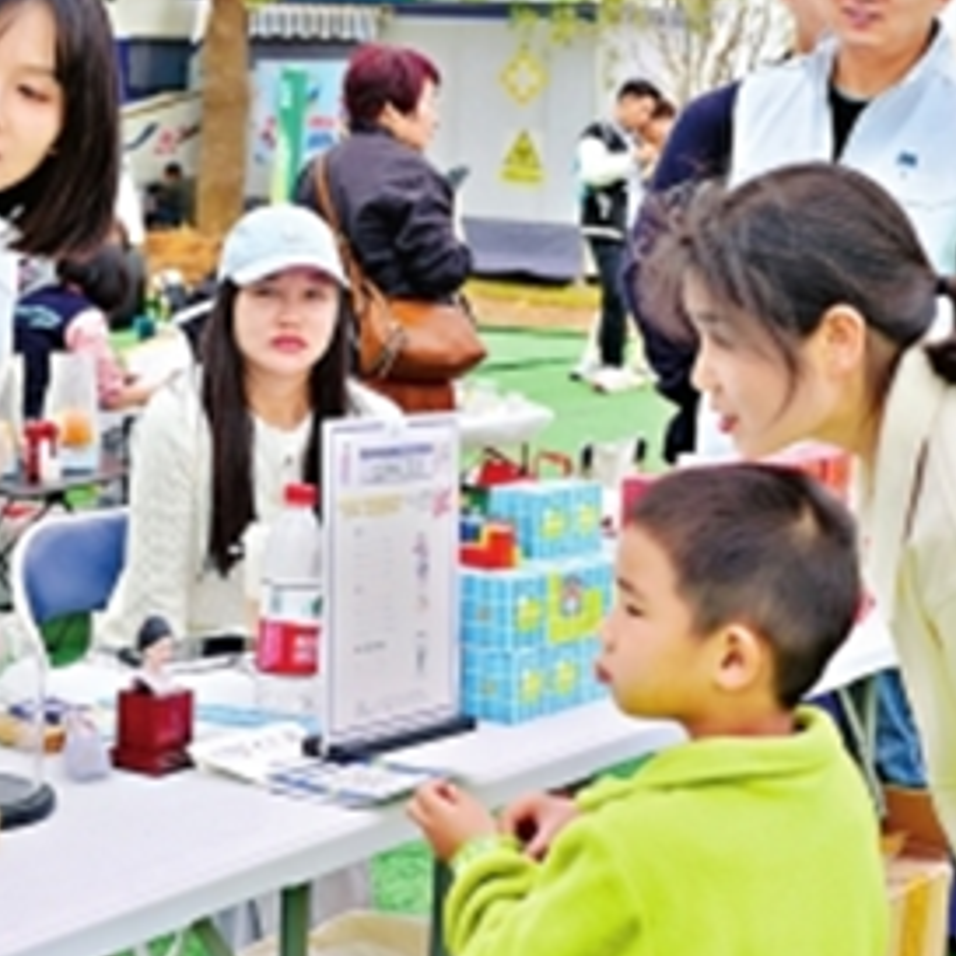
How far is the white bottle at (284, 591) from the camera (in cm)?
240.4
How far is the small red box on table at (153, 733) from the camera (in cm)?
214.3
